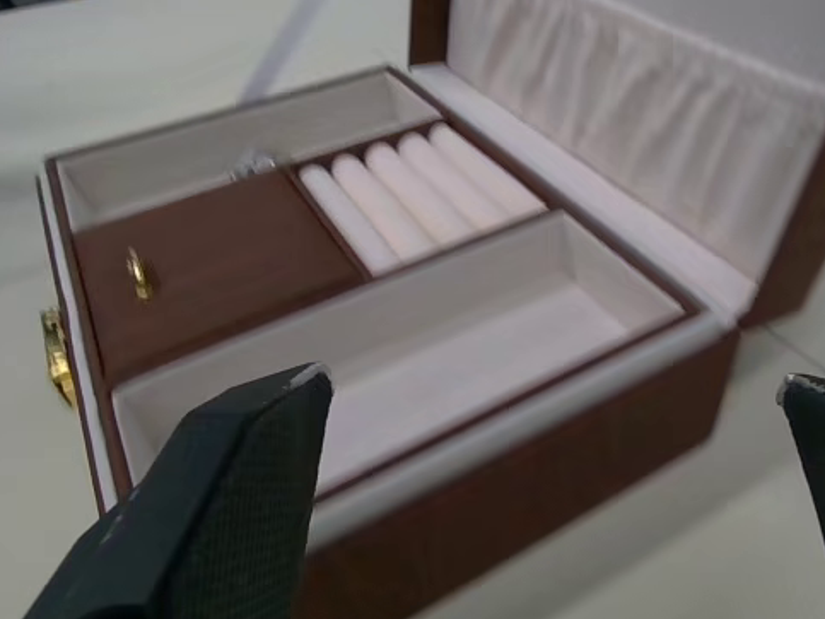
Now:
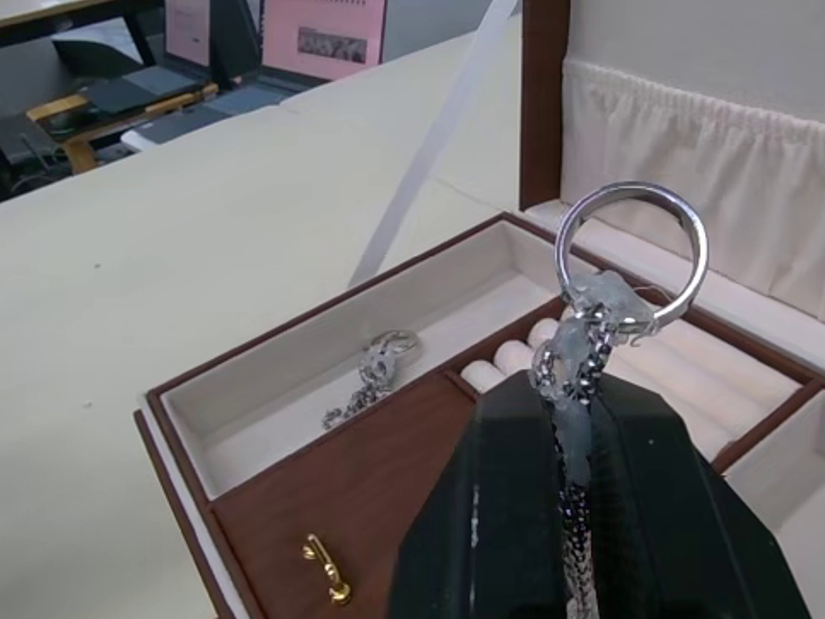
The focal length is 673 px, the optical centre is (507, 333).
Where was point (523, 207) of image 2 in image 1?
[410, 64]
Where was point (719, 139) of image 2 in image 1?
[546, 10]
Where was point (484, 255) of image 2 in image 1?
[361, 99]
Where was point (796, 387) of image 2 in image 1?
[542, 208]
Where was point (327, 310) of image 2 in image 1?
[211, 120]
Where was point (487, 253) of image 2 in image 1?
[365, 98]
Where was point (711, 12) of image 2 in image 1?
out of view
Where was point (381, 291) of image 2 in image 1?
[262, 113]
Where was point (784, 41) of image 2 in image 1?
out of view
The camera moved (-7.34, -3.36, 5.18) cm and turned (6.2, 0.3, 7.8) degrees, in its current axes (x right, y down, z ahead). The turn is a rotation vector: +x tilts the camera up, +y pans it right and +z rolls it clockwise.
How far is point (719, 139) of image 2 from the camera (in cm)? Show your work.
Same point in image 1: (546, 10)
Lens distortion: small
Corrected for the turn = (546, 10) rotated by (-6.2, -0.3, -7.8) degrees = (503, 93)
Shift in x = 503 − 719 = -216 px
Pixels from centre = 503 − 507 = -4 px
Depth = (focal length × move right − pixels from centre × move ahead) / shift = (673 × (-7.34) − (-4) × 5.18) / (-216) = (-4939.82 − (-20.72)) / (-216) = -4919.1 / (-216) = 22.8 cm
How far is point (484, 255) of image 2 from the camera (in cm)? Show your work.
Same point in image 1: (361, 99)
Lens distortion: small
Corrected for the turn = (361, 99) rotated by (-6.2, -0.3, -7.8) degrees = (337, 199)
Shift in x = 337 − 484 = -147 px
Pixels from centre = 337 − 507 = -170 px
Depth = (focal length × move right − pixels from centre × move ahead) / shift = (673 × (-7.34) − (-170) × 5.18) / (-147) = (-4939.82 − (-880.6)) / (-147) = -4059.22 / (-147) = 27.6 cm
